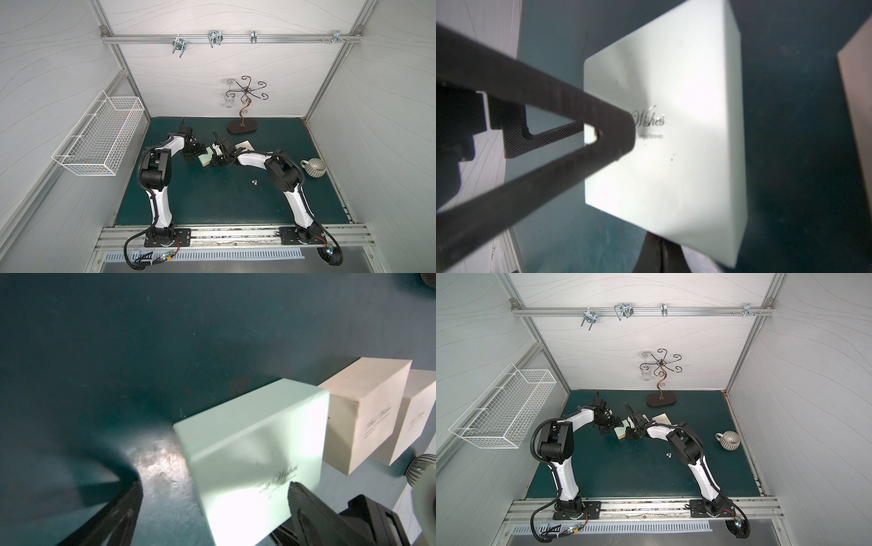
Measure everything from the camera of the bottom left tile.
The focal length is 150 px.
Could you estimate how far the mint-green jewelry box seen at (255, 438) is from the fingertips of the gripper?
46 millimetres.
